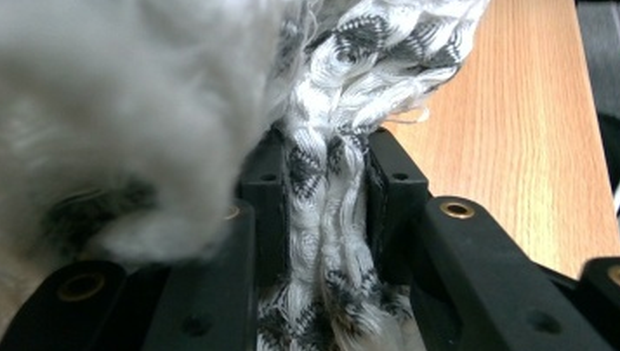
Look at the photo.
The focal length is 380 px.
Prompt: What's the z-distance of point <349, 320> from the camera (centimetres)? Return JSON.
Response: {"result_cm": 8.3}

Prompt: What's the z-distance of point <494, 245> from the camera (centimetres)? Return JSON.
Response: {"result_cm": 6.7}

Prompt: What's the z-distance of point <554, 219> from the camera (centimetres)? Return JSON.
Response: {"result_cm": 14.1}

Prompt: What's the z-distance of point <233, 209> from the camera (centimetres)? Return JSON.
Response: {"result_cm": 7.6}

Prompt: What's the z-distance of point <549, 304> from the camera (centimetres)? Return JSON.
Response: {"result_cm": 5.4}

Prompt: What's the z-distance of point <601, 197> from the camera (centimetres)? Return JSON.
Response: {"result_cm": 14.7}

